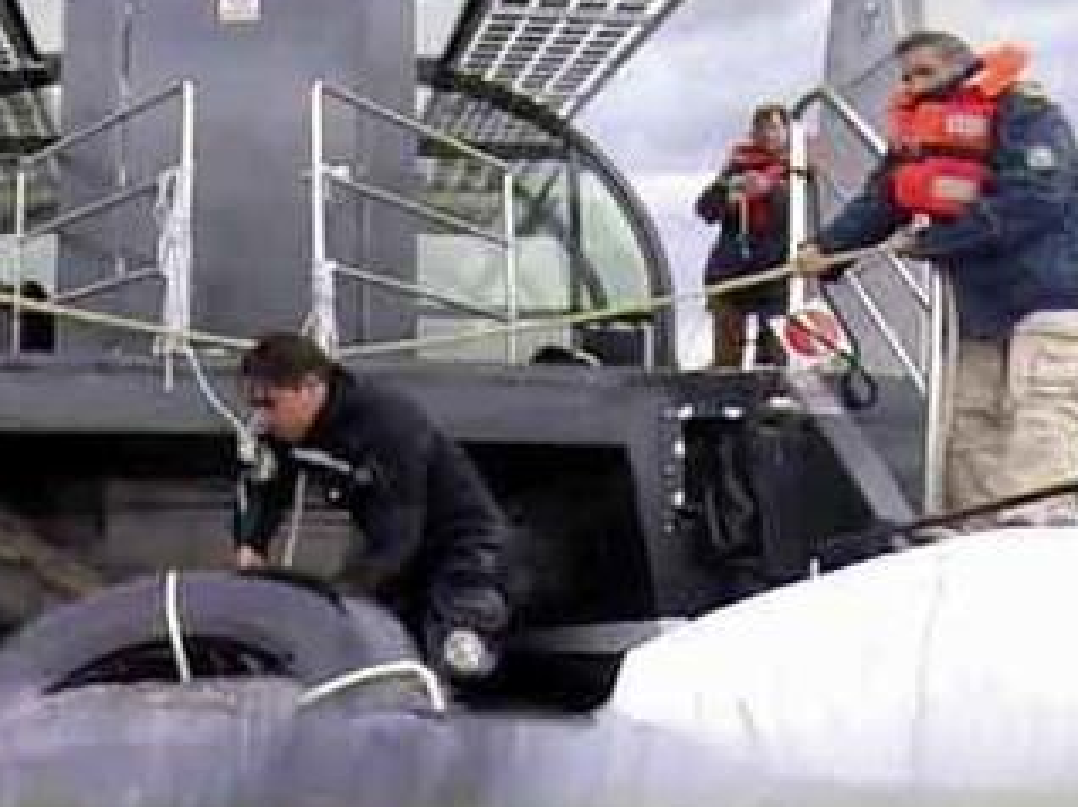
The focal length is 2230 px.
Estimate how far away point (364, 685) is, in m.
2.77
